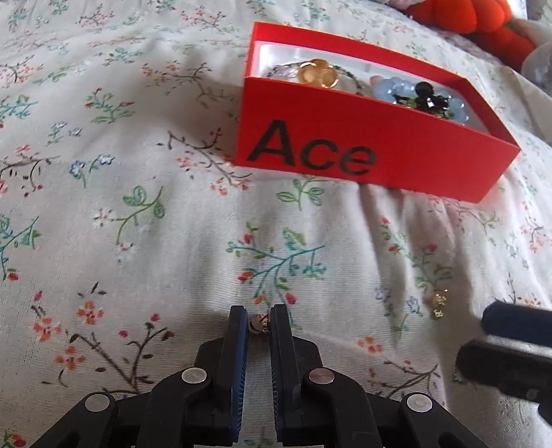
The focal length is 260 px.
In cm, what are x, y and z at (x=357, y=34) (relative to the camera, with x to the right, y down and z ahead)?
(12.1, -27.8, 38.8)

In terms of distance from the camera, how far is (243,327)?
10.2 centimetres

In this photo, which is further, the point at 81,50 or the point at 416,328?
the point at 81,50

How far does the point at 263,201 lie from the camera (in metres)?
0.161

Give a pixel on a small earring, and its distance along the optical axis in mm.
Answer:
(258, 322), 118 mm

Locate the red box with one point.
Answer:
(367, 148)

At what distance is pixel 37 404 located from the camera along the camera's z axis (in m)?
0.072

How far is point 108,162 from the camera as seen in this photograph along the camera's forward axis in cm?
14.4

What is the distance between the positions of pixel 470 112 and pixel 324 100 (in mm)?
143

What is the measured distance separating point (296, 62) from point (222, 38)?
0.175m

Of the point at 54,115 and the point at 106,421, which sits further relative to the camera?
the point at 54,115

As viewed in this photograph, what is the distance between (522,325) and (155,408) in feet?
0.523

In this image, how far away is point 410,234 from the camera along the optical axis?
171 mm

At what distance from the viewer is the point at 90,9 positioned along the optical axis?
0.311 meters

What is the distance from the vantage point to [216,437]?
0.062 m

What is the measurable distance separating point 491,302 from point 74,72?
13.14 inches

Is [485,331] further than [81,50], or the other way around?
[81,50]

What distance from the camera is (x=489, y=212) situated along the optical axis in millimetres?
192

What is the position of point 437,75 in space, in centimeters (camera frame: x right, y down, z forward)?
(13.3, -12.1, 20.9)
